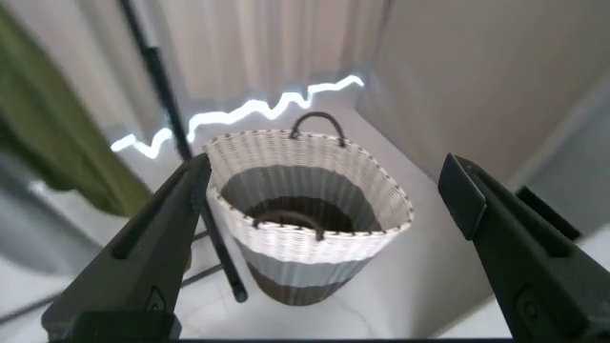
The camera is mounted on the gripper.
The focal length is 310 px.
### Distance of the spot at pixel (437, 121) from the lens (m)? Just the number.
1.234

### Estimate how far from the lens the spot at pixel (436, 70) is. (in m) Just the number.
1.185

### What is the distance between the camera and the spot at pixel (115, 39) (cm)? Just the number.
110.9

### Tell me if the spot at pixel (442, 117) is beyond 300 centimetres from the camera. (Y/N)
N.

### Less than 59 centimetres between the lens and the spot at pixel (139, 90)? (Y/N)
N.

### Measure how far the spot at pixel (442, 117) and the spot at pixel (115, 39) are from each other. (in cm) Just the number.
126.4

